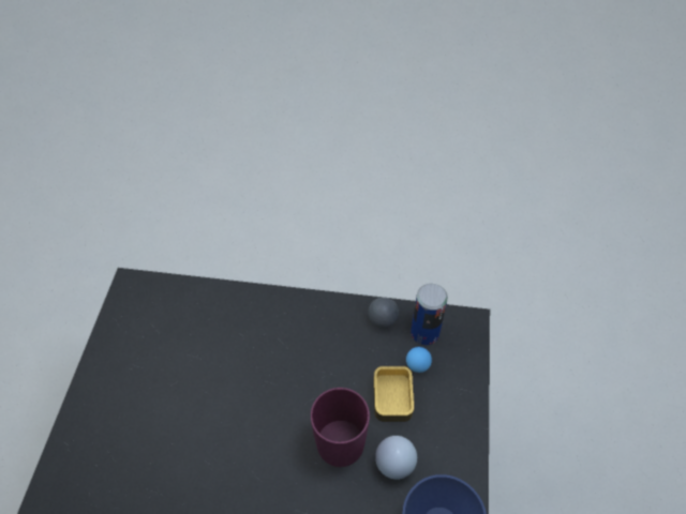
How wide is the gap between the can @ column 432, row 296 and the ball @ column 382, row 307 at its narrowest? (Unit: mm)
28
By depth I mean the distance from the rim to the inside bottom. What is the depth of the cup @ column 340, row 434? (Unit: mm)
117
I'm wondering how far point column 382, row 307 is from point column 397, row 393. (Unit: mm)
155
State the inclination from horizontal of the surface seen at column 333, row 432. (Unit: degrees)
0
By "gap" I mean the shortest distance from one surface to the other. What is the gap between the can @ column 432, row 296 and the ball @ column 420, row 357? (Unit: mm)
19
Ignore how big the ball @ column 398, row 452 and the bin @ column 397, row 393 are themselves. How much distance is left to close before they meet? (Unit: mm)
40
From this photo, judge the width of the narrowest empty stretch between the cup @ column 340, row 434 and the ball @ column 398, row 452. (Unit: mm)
21
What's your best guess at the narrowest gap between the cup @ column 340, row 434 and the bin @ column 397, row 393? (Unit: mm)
34
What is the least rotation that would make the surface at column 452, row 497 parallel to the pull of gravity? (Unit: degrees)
36
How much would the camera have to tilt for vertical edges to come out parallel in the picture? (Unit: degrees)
54
